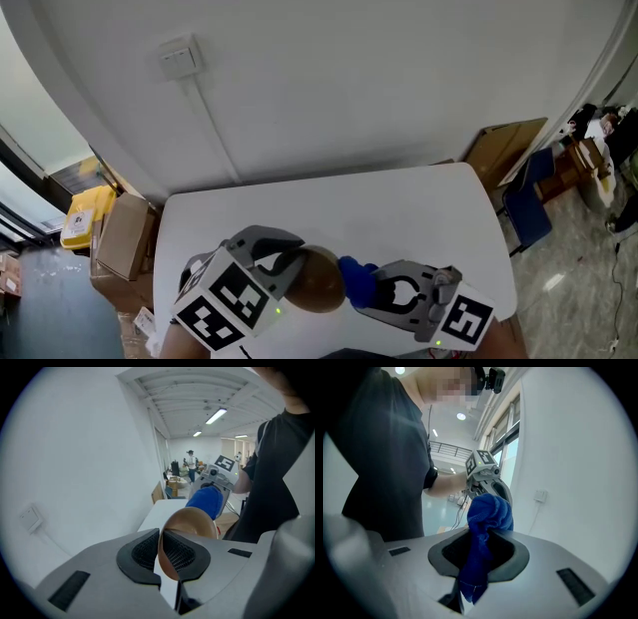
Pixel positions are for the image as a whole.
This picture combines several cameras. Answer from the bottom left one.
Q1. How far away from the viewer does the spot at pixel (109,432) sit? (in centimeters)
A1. 41cm

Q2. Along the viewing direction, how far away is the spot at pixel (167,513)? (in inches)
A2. 27in

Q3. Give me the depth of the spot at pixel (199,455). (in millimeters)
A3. 4572mm

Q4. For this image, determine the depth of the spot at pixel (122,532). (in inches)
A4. 21in

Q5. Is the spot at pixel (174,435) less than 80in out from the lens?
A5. No

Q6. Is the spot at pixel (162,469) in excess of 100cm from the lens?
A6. Yes

